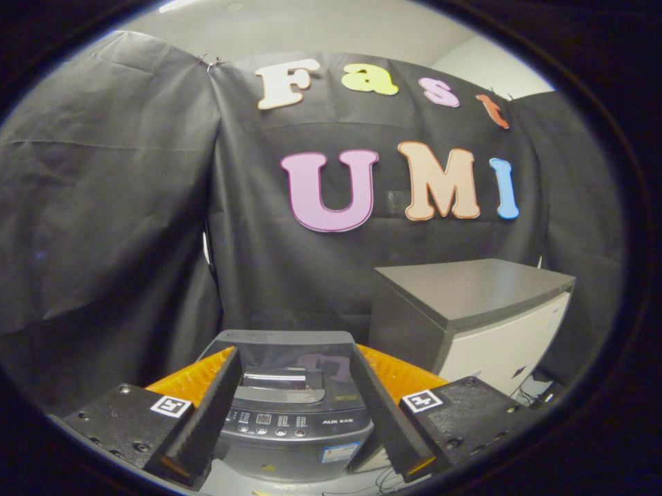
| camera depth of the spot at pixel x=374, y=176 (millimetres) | 594 |
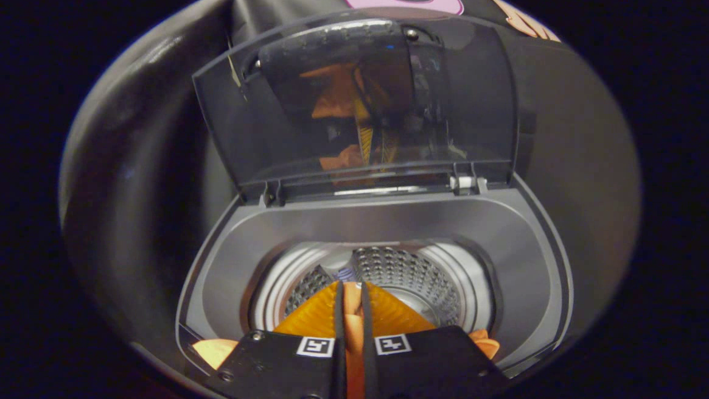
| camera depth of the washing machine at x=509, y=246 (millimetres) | 144 |
